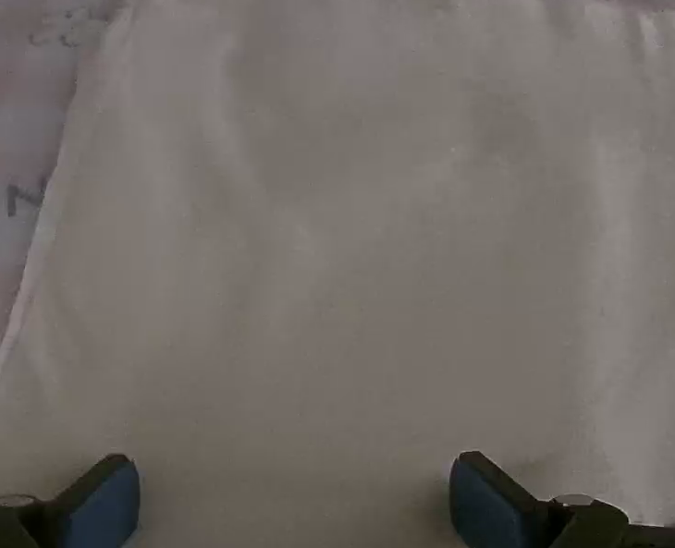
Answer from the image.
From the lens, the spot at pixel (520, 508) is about 11.2 cm away.
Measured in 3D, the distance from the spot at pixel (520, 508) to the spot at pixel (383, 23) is 25.4 cm.
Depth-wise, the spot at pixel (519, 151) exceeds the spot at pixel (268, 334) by 7.2 cm.
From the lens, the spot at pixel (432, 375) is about 19.8 cm away.
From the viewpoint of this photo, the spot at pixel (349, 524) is 16.5 cm away.
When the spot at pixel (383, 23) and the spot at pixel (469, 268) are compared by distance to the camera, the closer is the spot at pixel (469, 268).
